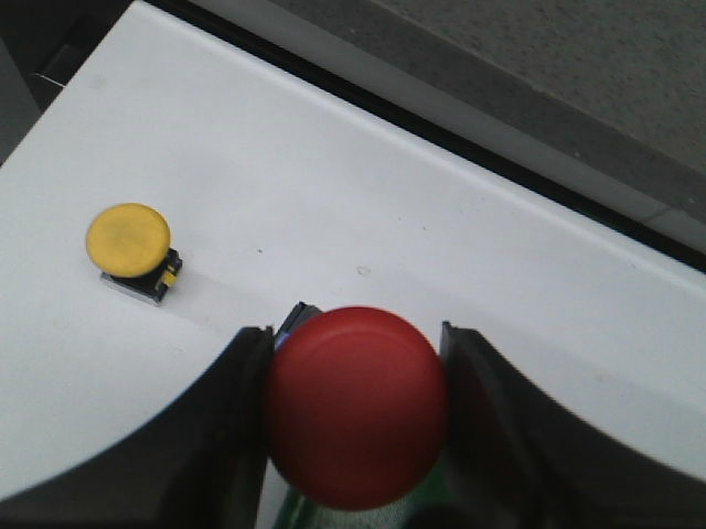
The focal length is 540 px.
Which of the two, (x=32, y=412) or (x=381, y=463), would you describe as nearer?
(x=381, y=463)

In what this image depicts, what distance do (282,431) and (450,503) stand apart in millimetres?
37

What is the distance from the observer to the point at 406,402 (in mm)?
105

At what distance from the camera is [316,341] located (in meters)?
0.109

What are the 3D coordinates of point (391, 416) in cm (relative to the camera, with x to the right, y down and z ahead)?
(0.7, 3.4, 10.4)

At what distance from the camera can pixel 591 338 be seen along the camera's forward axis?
0.383m

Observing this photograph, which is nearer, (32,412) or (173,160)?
(32,412)

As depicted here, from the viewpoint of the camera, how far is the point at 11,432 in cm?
28.8

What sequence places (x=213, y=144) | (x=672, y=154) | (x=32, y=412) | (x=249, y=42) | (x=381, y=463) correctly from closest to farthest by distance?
(x=381, y=463) < (x=32, y=412) < (x=672, y=154) < (x=213, y=144) < (x=249, y=42)

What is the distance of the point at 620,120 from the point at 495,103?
0.073 meters

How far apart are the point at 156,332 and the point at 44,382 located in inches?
2.43

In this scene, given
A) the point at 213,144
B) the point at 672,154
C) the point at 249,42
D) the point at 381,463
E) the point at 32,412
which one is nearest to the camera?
the point at 381,463

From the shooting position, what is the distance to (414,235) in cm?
37.9

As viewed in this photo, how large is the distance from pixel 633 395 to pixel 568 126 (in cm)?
19.1

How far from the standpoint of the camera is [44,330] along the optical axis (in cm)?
30.7

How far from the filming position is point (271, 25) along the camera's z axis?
1.229 ft

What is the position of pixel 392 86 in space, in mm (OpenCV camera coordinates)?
(27, -108, 381)

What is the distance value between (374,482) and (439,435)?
1.6 centimetres

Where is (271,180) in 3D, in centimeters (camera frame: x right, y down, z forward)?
(-5.6, -4.1, 36.9)

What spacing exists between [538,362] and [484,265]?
0.244 feet

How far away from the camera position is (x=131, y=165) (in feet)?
1.148

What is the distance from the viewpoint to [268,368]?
0.113 meters

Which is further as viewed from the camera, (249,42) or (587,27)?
(249,42)
